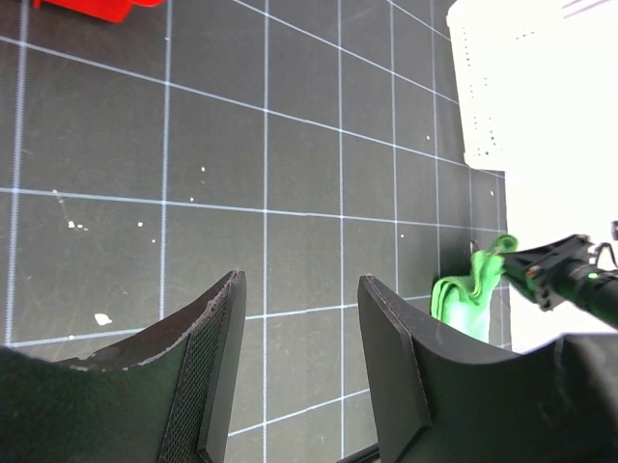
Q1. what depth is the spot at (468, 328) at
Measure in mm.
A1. approximately 613 millimeters

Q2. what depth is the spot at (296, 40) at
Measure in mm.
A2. approximately 435 millimeters

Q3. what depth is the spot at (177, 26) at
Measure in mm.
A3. approximately 346 millimeters

